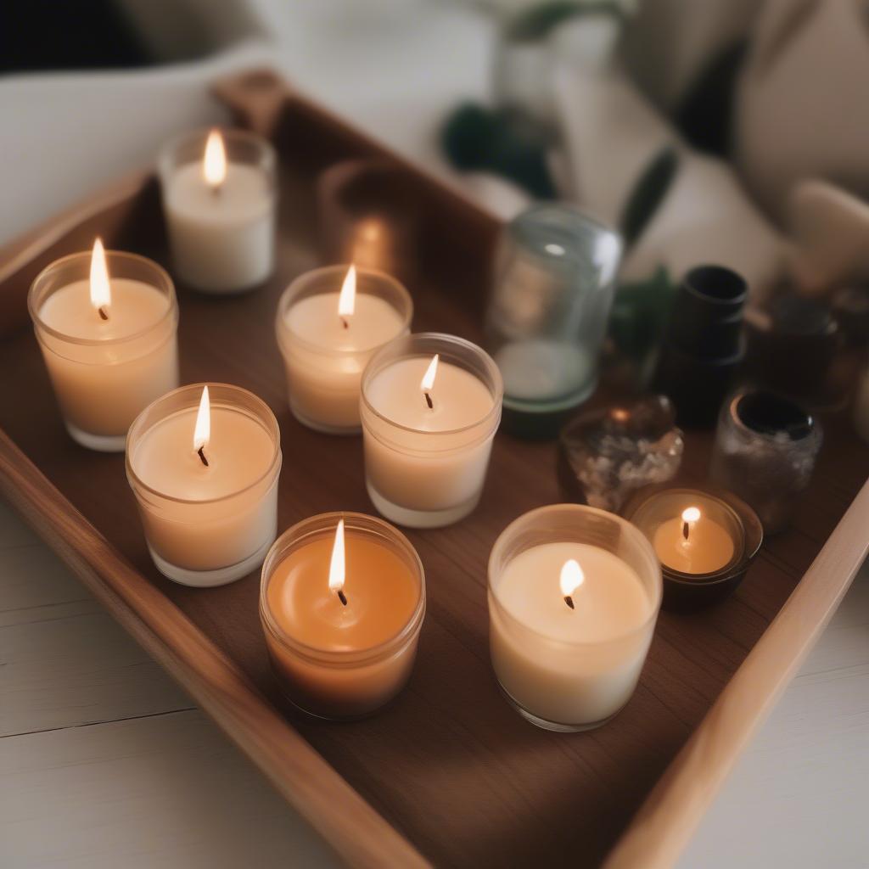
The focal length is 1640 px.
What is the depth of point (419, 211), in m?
0.810
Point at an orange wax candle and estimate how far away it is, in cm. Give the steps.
Location: (341, 613)
Endpoints: (339, 717), (345, 513)
Span in the image = √((345 − 339)² + (717 − 513)²) = 204 px
Real span ≈ 7.6 cm
Distance from the camera = focal length × real span ÷ span in the image = 1640 × 7.6 ÷ 204 = 61.1 cm
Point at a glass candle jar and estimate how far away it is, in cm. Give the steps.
Location: (550, 314)
Endpoints: (533, 435), (566, 206)
Span in the image = √((566 − 533)² + (435 − 206)²) = 231 px
Real span ≈ 10.6 cm
Distance from the camera = focal length × real span ÷ span in the image = 1640 × 10.6 ÷ 231 = 75.3 cm
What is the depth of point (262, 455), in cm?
65.4
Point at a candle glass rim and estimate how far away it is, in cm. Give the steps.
Location: (577, 510)
Endpoints: (490, 552), (662, 588)
Span in the image = √((662 − 490)² + (588 − 552)²) = 176 px
Real span ≈ 6.6 cm
Distance from the camera = focal length × real span ÷ span in the image = 1640 × 6.6 ÷ 176 = 61.5 cm
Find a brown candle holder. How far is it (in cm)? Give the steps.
Location: (720, 512)
Endpoints: (656, 485), (736, 586)
Span in the image = √((736 − 656)² + (586 − 485)²) = 129 px
Real span ≈ 5.1 cm
Distance from the camera = focal length × real span ÷ span in the image = 1640 × 5.1 ÷ 129 = 64.8 cm
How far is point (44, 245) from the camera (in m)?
0.761
